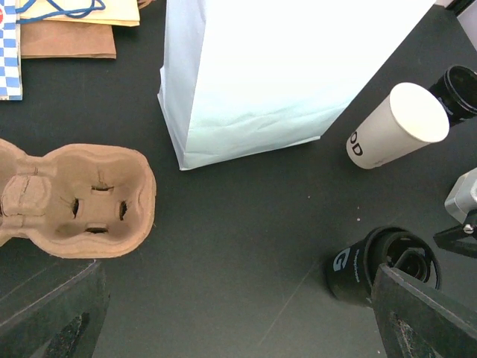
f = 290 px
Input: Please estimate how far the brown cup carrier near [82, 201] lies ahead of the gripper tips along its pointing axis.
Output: Looks like 18.5 centimetres.
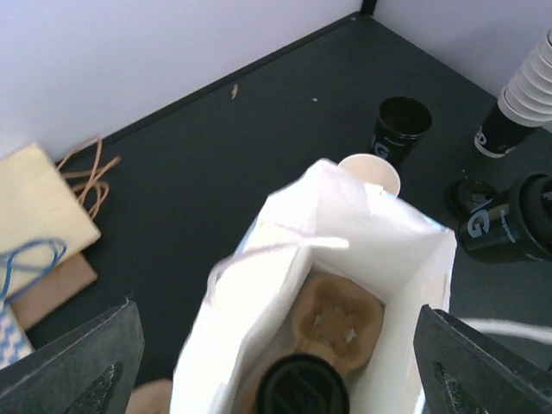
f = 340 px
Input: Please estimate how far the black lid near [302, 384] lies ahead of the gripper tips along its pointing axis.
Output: Looks like 13.9 centimetres.
